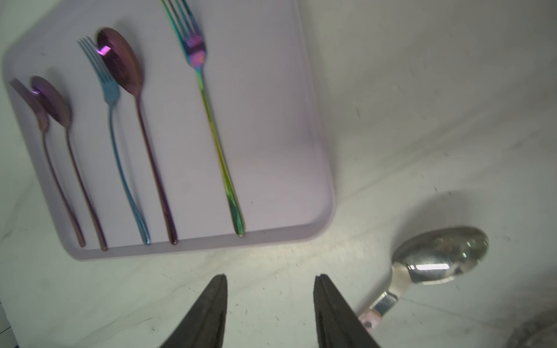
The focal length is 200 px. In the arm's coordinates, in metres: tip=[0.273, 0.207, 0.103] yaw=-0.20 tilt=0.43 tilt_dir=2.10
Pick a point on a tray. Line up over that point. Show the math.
Tray: at (260, 88)
Going straight down, the gripper lands at: (302, 219)
Offset right in the image: about -0.039 m
Offset up in the image: about 0.108 m
Image right, in the arm's axes = (cos(yaw), sin(yaw)) = (cos(-0.20), sin(-0.20)) = (0.980, -0.199)
Image up, in the arm's axes = (-sin(yaw), cos(yaw)) = (0.199, 0.980)
Move = offset right * image right + offset up * image up = -0.039 * (0.980, -0.199) + 0.108 * (0.199, 0.980) = (-0.017, 0.114) m
New position = tip + move = (0.273, 0.207) + (-0.017, 0.114) = (0.256, 0.321) m
Distance to move = sqrt((-0.017)^2 + 0.114^2) = 0.115 m
Already lined up (within 0.02 m)? 0.115 >= 0.02, so no
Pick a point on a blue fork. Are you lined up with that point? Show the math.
Blue fork: at (111, 88)
Going straight down, the gripper lands at: (302, 219)
Offset right in the image: about -0.216 m
Offset up in the image: about 0.120 m
Image right, in the arm's axes = (cos(yaw), sin(yaw)) = (cos(-0.20), sin(-0.20)) = (0.980, -0.199)
Image up, in the arm's axes = (-sin(yaw), cos(yaw)) = (0.199, 0.980)
Move = offset right * image right + offset up * image up = -0.216 * (0.980, -0.199) + 0.120 * (0.199, 0.980) = (-0.188, 0.161) m
New position = tip + move = (0.273, 0.207) + (-0.188, 0.161) = (0.085, 0.368) m
Distance to move = sqrt((-0.188)^2 + 0.161^2) = 0.248 m
Lined up (within 0.02 m)? 0.248 >= 0.02, so no
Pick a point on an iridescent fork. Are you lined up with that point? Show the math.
Iridescent fork: at (186, 28)
Going straight down, the gripper lands at: (302, 219)
Offset right in the image: about -0.110 m
Offset up in the image: about 0.162 m
Image right, in the arm's axes = (cos(yaw), sin(yaw)) = (cos(-0.20), sin(-0.20)) = (0.980, -0.199)
Image up, in the arm's axes = (-sin(yaw), cos(yaw)) = (0.199, 0.980)
Move = offset right * image right + offset up * image up = -0.110 * (0.980, -0.199) + 0.162 * (0.199, 0.980) = (-0.076, 0.181) m
New position = tip + move = (0.273, 0.207) + (-0.076, 0.181) = (0.197, 0.388) m
Distance to move = sqrt((-0.076)^2 + 0.181^2) = 0.196 m
Lined up (within 0.02 m)? 0.196 >= 0.02, so no
